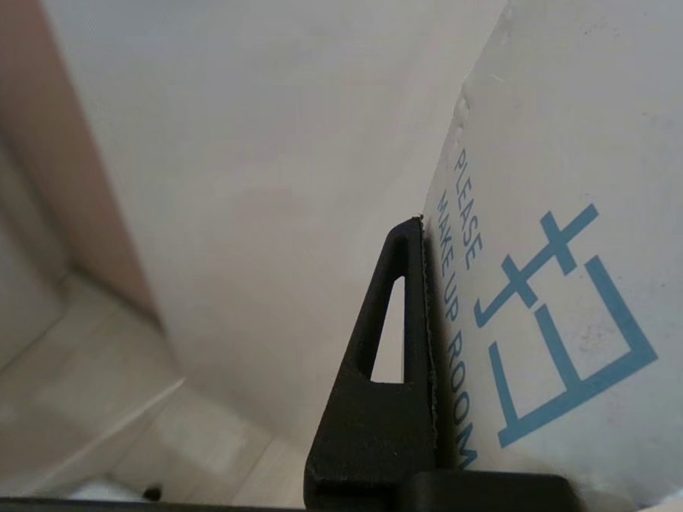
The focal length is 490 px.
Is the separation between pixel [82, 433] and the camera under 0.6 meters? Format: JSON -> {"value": false}
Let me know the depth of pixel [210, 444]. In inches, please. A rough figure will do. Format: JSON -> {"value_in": 37}
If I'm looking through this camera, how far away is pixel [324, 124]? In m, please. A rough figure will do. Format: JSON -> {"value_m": 0.26}
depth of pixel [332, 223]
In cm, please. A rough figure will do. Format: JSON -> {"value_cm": 32}
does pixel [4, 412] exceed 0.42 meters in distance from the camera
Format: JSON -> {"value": true}
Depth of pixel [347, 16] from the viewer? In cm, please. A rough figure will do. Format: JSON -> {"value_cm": 20}
